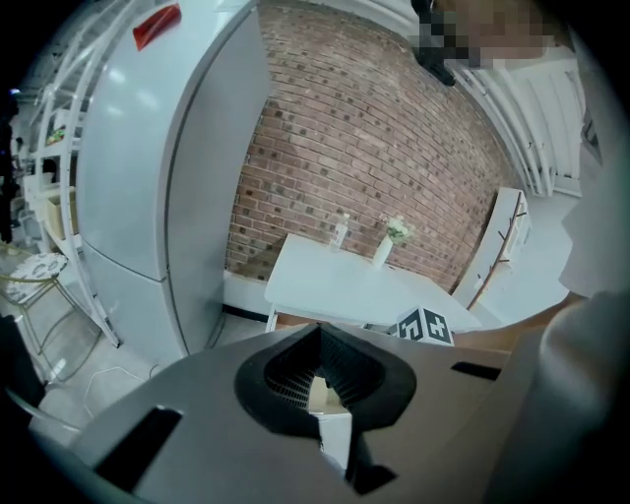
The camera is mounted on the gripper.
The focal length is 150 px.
Estimate, in the real 3D scene, the distance from the surface at (x=265, y=137) to the vase seen at (x=387, y=246). Give it in centimeters. Just the number.

91.4

Does the surface at (x=440, y=167) or the surface at (x=344, y=123) sit farther from the camera?

surface at (x=440, y=167)

does the vase seen at (x=387, y=246) sit further than 37 centimetres away from the lens
Write 1 for yes and 0 for no.

1

Could you estimate how far the surface at (x=351, y=204) is from the camera? Give it in centimeters. Just the number.

85.3

Checking: how far is the surface at (x=265, y=137) from my camera right now? Give it in centimeters. Just the number.

66.6

In this picture, how far from the camera is the surface at (x=229, y=260)? Give it in centimeters. Just the number.

90.0

So how far away from us is the surface at (x=327, y=209) in this picture? Give it in centimeters. Just the number.

85.0

Work out how far the surface at (x=290, y=157) is from the camera's viewpoint. Give it in centimeters. Just the number.

72.2

